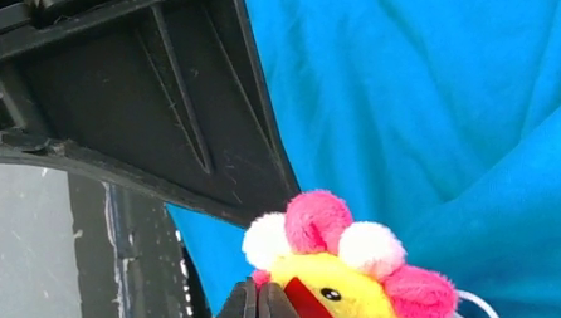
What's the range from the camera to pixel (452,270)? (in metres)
Approx. 0.23 m.
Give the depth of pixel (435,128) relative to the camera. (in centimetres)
Approx. 25 cm.
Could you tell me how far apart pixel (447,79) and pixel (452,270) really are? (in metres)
Approx. 0.08 m.
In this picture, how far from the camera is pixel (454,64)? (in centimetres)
Approx. 24 cm.
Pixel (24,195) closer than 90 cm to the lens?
Yes.
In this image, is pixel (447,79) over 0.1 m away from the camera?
Yes.
